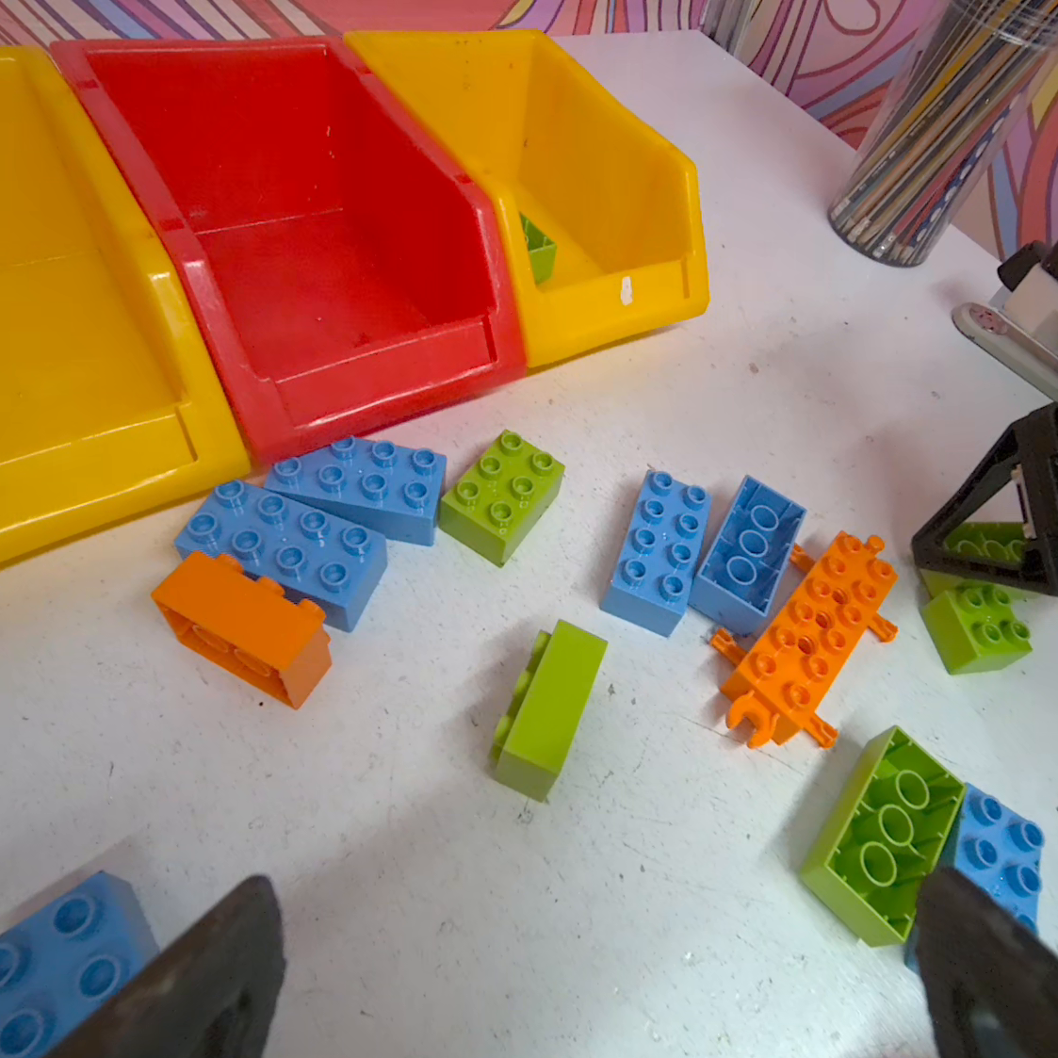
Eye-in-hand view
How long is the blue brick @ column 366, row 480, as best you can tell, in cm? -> 6.3 centimetres.
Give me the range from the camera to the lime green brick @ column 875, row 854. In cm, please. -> 21.7 centimetres.
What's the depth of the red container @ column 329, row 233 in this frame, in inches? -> 13.7 inches.
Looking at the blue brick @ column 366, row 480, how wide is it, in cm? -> 3.3 centimetres.
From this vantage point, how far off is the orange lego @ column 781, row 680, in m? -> 0.244 metres.
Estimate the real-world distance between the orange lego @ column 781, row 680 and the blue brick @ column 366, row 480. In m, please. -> 0.176 metres.
